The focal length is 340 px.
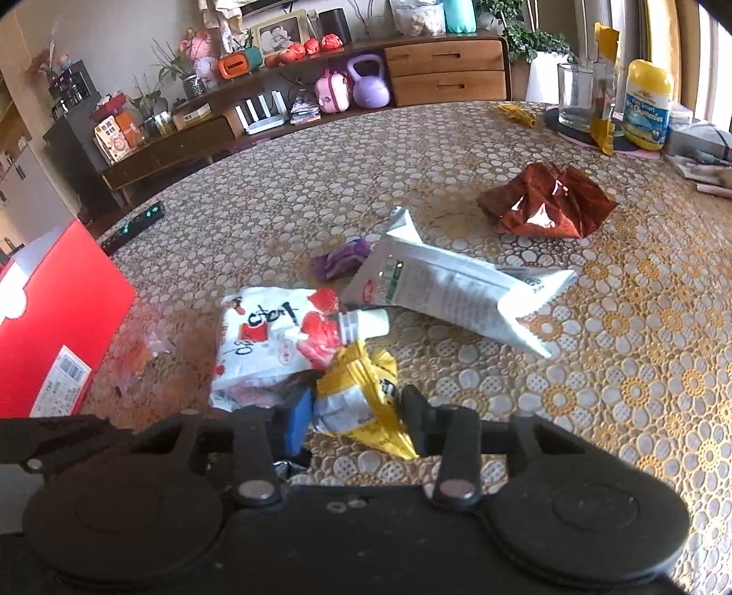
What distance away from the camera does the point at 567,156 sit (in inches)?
11.29

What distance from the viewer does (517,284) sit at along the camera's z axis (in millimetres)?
149

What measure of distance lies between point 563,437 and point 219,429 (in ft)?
0.297

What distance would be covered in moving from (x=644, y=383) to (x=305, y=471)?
194mm

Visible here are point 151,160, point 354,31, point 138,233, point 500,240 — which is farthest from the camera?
point 151,160

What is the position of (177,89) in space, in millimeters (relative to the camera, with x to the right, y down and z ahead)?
(-1152, -1413, 1601)

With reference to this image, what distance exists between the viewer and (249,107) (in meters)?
1.547

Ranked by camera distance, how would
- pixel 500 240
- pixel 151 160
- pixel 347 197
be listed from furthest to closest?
pixel 151 160
pixel 347 197
pixel 500 240

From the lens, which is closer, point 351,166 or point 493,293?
point 493,293

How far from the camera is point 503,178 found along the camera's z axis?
280 mm

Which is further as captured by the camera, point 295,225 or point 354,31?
point 354,31

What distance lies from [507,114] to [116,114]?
2.512 metres

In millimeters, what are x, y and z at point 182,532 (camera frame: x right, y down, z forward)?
(-29, 36, 41)

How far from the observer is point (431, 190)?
289mm

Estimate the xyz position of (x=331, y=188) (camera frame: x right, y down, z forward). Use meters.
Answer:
(-0.028, -0.125, 0.330)

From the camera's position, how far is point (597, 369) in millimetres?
154

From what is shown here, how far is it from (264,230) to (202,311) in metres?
0.100

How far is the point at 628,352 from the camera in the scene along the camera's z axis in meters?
0.153

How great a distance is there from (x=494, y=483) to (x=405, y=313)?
11.5 centimetres

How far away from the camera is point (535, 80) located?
3.525 feet

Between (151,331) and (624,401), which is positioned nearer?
(624,401)

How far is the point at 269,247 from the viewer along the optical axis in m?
0.292

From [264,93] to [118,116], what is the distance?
116.4 centimetres
